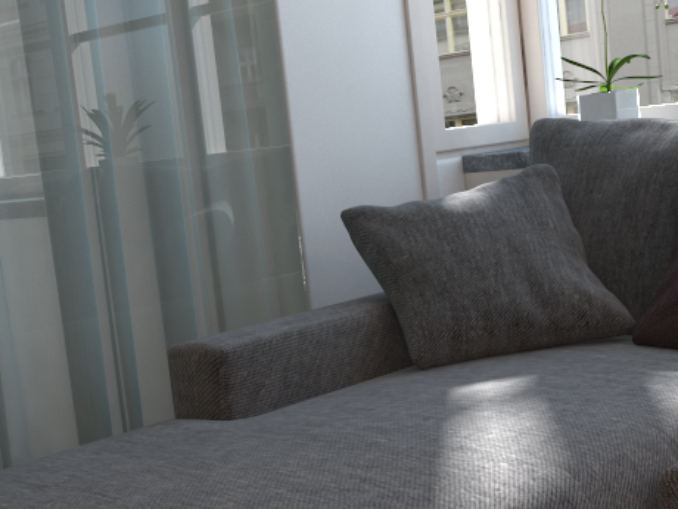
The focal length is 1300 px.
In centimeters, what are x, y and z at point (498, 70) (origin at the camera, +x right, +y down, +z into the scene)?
(266, -306, 2193)

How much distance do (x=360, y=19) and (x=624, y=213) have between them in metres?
0.84

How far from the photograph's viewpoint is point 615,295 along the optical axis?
266 centimetres

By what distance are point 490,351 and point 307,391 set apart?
37 centimetres

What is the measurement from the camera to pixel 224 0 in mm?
2805

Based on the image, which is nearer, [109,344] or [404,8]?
[109,344]

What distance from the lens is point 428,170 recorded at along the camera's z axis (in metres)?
3.29

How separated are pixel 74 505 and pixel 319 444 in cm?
39

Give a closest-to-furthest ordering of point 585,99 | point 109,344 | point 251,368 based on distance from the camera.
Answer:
point 251,368
point 109,344
point 585,99

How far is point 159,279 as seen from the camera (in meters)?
2.65

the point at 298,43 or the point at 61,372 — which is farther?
the point at 298,43

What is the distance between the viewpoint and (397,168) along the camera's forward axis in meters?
3.22

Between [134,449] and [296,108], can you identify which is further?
[296,108]

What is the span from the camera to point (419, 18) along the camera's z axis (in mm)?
3278

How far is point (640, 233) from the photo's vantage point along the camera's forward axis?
264 centimetres

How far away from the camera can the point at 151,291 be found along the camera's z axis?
8.65 ft

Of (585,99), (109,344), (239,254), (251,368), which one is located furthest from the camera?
(585,99)

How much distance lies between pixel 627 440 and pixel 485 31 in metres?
38.1

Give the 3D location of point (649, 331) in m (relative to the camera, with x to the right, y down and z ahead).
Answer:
(0.58, 0.14, 2.45)

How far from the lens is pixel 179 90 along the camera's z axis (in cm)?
270

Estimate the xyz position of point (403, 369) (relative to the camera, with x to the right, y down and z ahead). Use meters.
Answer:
(0.13, 0.23, 2.58)

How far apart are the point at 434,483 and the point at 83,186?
3.65 ft

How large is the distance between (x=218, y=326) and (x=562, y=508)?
1235 millimetres
